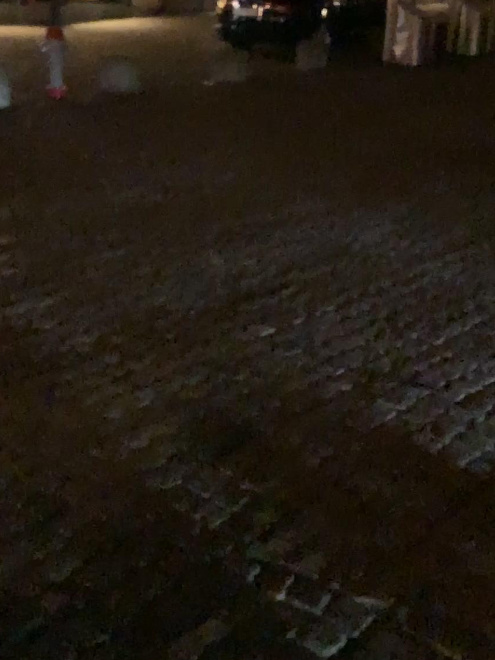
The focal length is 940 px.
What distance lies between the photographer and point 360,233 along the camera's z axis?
4.88 m

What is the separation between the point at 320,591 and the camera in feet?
7.14

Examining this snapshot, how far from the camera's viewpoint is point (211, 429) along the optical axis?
2.88 m

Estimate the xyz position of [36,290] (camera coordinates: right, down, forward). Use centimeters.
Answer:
(-88, -17, 394)

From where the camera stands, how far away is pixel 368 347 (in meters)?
3.51

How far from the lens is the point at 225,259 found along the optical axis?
4.40 meters

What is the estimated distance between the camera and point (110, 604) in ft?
6.88

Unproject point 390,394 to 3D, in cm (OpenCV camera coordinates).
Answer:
(48, 22, 314)

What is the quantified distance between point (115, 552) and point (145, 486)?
1.02 feet

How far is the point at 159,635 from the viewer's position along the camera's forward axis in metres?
2.01

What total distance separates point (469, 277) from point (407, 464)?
5.87 feet

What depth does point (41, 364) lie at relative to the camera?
325 cm

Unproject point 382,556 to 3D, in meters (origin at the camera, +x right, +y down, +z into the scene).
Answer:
(0.33, 0.55, 2.31)

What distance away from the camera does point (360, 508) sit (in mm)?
2500
